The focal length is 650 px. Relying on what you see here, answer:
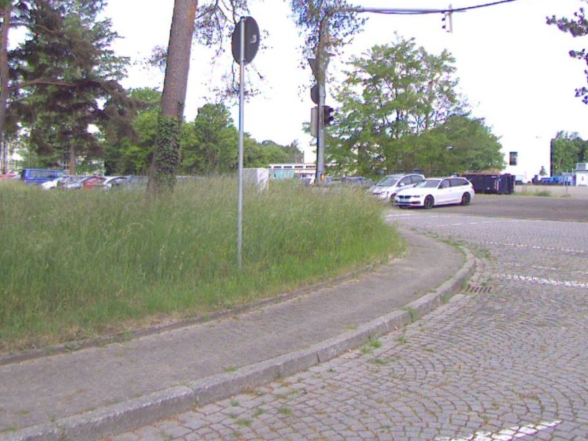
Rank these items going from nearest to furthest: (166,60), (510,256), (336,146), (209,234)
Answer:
(209,234) < (510,256) < (166,60) < (336,146)

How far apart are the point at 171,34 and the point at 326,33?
3.48 metres

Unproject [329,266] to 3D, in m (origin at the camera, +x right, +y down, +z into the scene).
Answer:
(0.48, 0.62, 9.38)

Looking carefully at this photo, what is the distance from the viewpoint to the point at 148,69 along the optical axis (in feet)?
51.1

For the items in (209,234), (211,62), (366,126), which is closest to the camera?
(209,234)

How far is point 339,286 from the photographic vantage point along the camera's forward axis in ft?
28.4

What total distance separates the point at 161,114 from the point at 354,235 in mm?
5532

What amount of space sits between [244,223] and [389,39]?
37.4m

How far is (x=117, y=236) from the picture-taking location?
7.88 metres

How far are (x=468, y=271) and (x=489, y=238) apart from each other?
17.8 ft

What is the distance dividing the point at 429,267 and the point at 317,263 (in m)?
2.39

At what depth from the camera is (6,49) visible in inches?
1129

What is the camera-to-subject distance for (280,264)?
8443mm

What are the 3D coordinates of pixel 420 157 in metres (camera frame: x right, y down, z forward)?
(7.82, -3.85, 41.59)

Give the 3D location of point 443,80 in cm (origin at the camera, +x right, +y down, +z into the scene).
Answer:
(1030, -939, 4588)

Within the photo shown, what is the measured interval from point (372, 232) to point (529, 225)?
8731mm

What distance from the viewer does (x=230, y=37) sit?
26.4 feet

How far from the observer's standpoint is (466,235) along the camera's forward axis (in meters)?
17.1

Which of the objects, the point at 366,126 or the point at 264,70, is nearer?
the point at 264,70

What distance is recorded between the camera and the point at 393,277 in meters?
9.48

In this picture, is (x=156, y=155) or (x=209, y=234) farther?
(x=156, y=155)

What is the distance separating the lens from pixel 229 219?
831 cm

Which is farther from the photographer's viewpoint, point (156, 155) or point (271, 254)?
point (156, 155)
